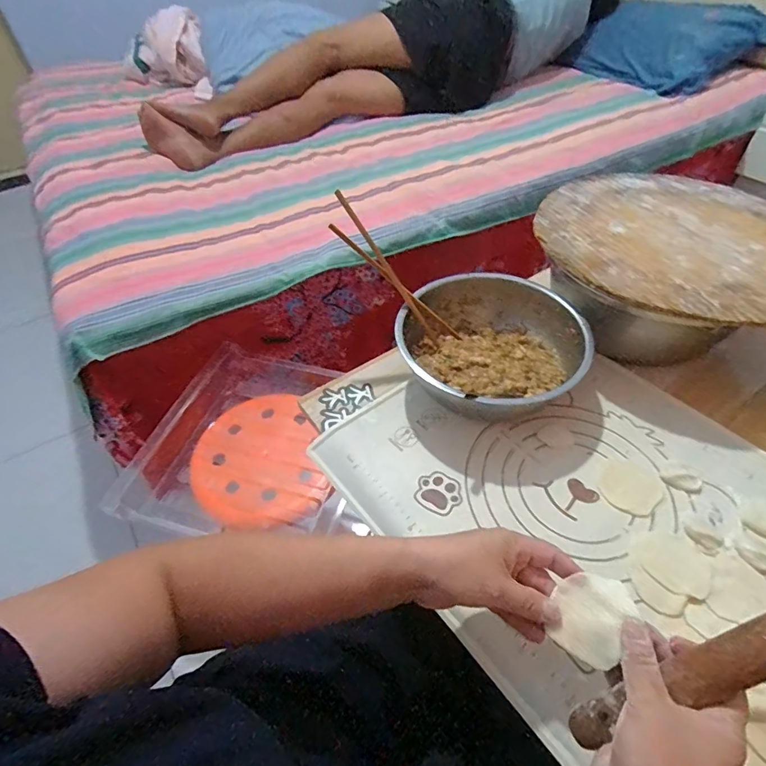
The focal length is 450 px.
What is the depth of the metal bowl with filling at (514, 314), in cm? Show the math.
Edges: (397, 347), (594, 347)
Physical size ≈ 25.3 cm
Size in pixels = 594 - 397 = 197 px
Depth = focal length * physical size / size in pixels = 450 * 25.3 / 197 = 57.8 cm
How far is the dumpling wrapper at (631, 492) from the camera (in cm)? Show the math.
Edges: (600, 471), (659, 503)
Physical size ≈ 7.2 cm
Size in pixels = sqrt((659 - 600)^2 + (503 - 471)^2) = 67 px
Depth = focal length * physical size / size in pixels = 450 * 7.2 / 67 = 48.4 cm
